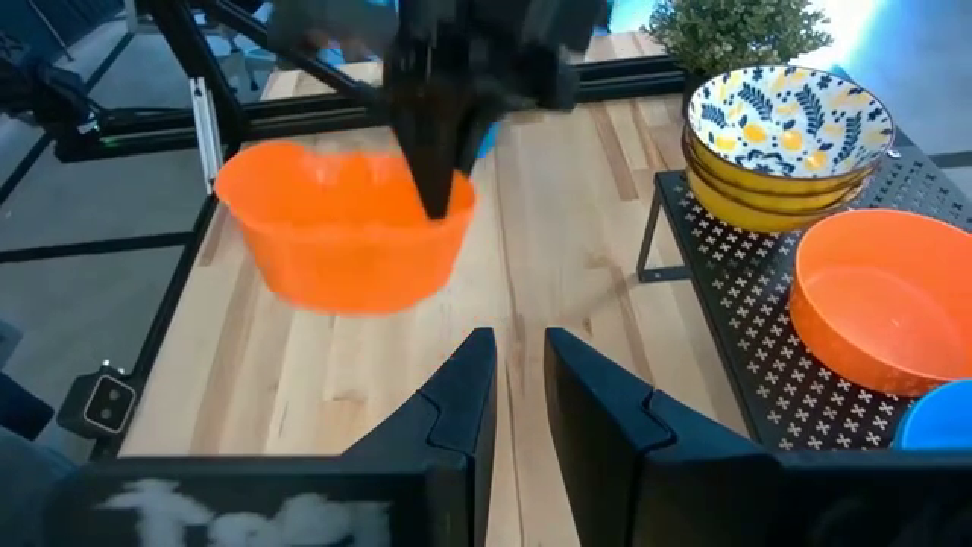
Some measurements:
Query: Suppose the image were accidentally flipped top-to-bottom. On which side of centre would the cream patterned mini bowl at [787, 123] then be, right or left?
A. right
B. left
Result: A.
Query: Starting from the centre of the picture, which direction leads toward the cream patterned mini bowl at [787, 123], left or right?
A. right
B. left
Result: A.
